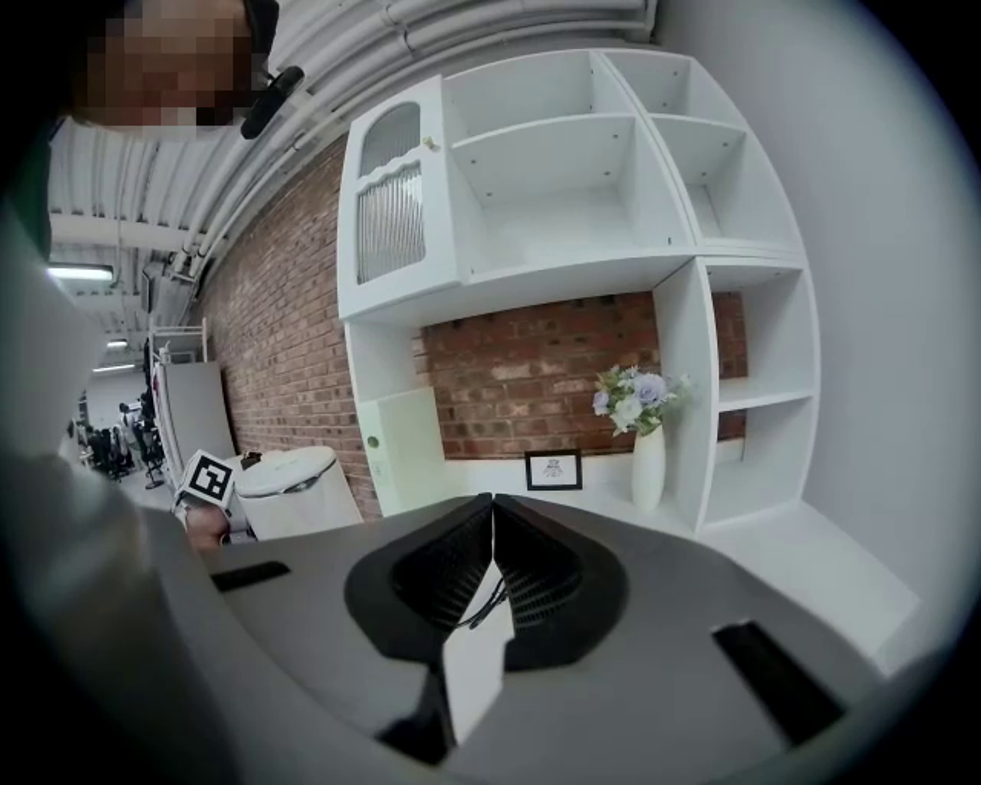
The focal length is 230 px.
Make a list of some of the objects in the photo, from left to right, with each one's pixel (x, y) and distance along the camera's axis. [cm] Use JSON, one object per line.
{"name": "white cabinet", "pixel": [403, 449], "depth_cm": 51.8}
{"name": "white flower vase", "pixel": [649, 459], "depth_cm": 44.2}

